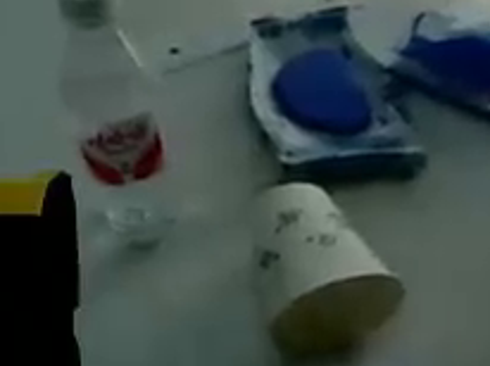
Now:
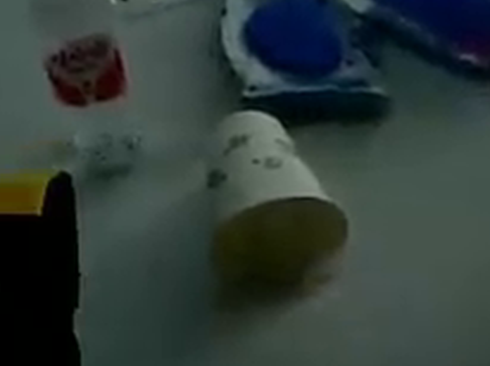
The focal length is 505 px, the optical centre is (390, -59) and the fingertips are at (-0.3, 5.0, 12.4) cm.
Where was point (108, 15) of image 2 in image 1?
[146, 94]
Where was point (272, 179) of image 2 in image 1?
[329, 257]
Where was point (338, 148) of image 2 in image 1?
[378, 207]
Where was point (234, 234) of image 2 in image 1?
[294, 313]
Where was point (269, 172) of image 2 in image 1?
[325, 249]
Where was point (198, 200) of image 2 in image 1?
[248, 274]
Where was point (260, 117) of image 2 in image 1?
[306, 189]
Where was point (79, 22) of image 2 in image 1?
[116, 102]
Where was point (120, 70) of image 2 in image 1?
[158, 148]
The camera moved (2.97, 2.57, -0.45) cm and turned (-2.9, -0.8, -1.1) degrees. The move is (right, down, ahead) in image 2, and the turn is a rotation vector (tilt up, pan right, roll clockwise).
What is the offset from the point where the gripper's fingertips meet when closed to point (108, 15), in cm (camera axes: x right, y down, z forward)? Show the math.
Same point in image 1: (146, 94)
Lens distortion: too large to triangulate
Depth ~ 24.6 cm
Right of the camera ~ -15.6 cm
Down from the camera ~ 4.1 cm
Offset = (right, down, depth) - fingertips = (-15.6, 4.1, 24.6) - (-0.3, 5.0, 12.4) = (-15.3, -0.9, 12.2) cm
Between the fingers? no
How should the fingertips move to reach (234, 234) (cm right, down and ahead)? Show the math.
Same point in image 1: (294, 313)
Lens distortion: too large to triangulate
Depth ~ 21.5 cm
Right of the camera ~ -7.9 cm
Down from the camera ~ 14.8 cm
Offset = (right, down, depth) - fingertips = (-7.9, 14.8, 21.5) - (-0.3, 5.0, 12.4) = (-7.6, 9.8, 9.1) cm
Between the fingers? no
